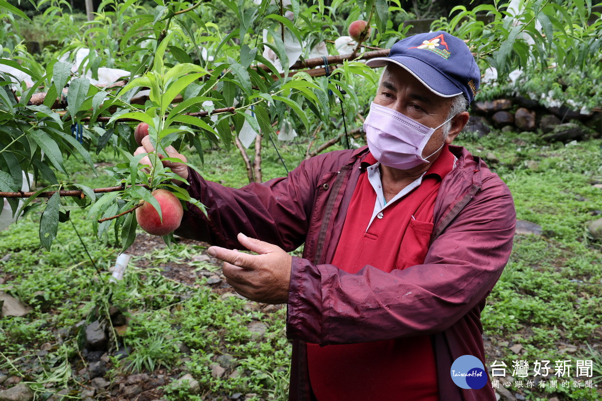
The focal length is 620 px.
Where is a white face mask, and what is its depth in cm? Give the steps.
Position in the image: (397, 138)
Edge pixels: (366, 120), (431, 156)
Size in pixels = √((431 - 366)² + (156 - 120)²) = 74 px
Real size ≈ 14.2 cm
Depth = focal length × real size / size in pixels = 620 × 14.2 / 74 = 119.0 cm
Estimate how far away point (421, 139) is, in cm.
118.3
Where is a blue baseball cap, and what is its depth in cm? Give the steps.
Position in the image: (437, 63)
Edge pixels: (391, 47), (479, 78)
Size in pixels = √((479 - 391)² + (78 - 47)²) = 93 px
Real size ≈ 17.1 cm
Depth = focal length × real size / size in pixels = 620 × 17.1 / 93 = 114.0 cm
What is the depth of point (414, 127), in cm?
118.5
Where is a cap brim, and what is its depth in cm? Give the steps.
Position in the image: (421, 74)
Edge pixels: (369, 59), (462, 92)
Size in pixels = √((462 - 369)² + (92 - 59)²) = 99 px
Real size ≈ 17.7 cm
Depth = focal length × real size / size in pixels = 620 × 17.7 / 99 = 110.8 cm
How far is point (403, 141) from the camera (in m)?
1.186
